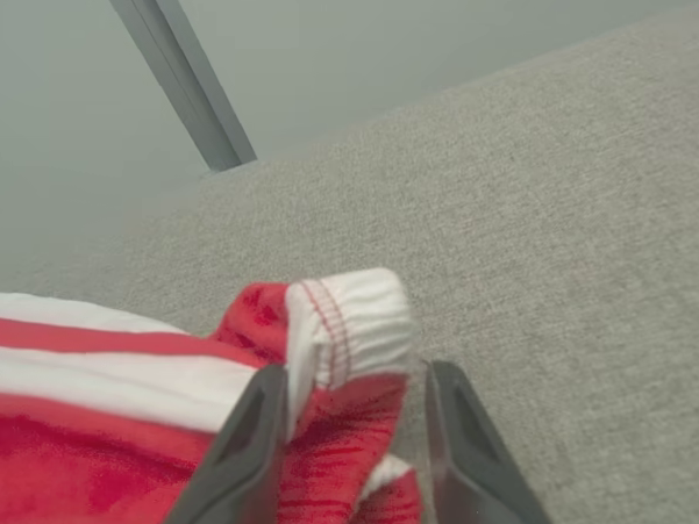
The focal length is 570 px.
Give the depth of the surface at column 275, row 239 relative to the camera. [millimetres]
209mm.
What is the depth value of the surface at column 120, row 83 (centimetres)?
58.8cm or so.
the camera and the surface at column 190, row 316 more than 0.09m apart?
yes
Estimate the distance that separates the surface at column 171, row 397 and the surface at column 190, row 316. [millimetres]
Close to 60mm.
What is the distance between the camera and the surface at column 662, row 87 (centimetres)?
20.6cm.
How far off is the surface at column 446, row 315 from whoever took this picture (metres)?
Somewhere near 0.145m.
